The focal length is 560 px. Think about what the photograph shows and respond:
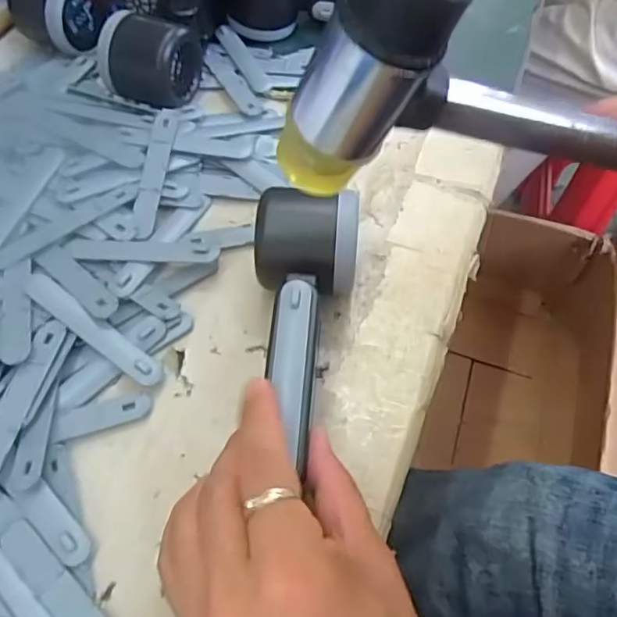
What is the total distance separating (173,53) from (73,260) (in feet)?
0.538

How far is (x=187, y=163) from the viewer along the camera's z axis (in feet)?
1.220

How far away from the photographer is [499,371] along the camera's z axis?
1.056 metres

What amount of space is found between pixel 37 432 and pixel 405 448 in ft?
0.607

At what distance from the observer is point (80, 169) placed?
0.360 m

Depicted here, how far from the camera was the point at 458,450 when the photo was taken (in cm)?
99.3

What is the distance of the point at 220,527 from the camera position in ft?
0.680

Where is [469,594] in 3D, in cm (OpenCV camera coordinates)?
(12.0, 21.3, 41.8)

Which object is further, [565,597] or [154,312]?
[565,597]

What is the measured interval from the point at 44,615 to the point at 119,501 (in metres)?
0.054

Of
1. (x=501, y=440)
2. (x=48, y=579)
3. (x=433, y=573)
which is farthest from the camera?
(x=501, y=440)

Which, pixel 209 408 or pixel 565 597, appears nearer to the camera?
pixel 209 408

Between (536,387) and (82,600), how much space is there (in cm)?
94.6

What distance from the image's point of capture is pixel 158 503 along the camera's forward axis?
27.3 cm

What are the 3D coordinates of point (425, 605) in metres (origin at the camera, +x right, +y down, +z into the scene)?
(0.093, 0.236, 0.446)

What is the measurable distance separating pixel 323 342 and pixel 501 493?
0.750ft

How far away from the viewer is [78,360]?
309 mm

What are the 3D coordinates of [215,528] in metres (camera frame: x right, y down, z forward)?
(-0.035, 0.082, 0.209)

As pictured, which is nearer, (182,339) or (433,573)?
(182,339)

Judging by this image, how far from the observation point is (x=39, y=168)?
36.2 cm

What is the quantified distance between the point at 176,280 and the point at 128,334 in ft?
0.152

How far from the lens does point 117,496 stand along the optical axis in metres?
0.275

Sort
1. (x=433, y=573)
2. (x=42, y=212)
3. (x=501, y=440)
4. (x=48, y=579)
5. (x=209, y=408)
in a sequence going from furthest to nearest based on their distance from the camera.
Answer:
(x=501, y=440)
(x=433, y=573)
(x=42, y=212)
(x=209, y=408)
(x=48, y=579)
